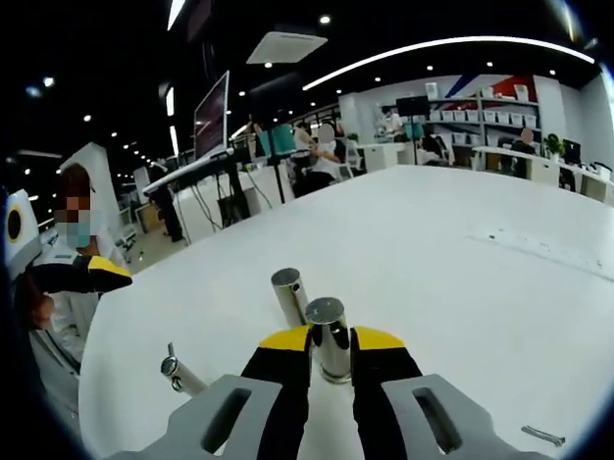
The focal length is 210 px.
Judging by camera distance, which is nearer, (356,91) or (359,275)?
(359,275)

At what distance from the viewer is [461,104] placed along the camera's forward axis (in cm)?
317.2

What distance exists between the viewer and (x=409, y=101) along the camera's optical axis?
9.482ft

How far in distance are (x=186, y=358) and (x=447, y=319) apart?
23.2 cm

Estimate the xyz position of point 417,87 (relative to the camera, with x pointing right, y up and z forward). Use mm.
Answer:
(2748, 3716, 3857)

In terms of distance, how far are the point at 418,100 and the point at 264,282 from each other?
13.144ft

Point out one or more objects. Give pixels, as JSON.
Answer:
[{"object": "loose cotter pin", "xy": [537, 434]}]

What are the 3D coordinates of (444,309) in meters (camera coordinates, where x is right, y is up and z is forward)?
(0.117, -0.068, 0.139)

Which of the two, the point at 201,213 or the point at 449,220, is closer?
the point at 449,220

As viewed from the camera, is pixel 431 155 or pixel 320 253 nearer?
pixel 320 253

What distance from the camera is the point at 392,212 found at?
35.8cm

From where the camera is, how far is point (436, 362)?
0.10 m

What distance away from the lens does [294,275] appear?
0.13 metres

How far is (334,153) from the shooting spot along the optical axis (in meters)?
2.46

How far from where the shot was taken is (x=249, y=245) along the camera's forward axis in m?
0.35

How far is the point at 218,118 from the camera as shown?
484 millimetres

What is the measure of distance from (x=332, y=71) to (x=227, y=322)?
511.3cm

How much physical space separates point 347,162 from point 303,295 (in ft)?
8.39
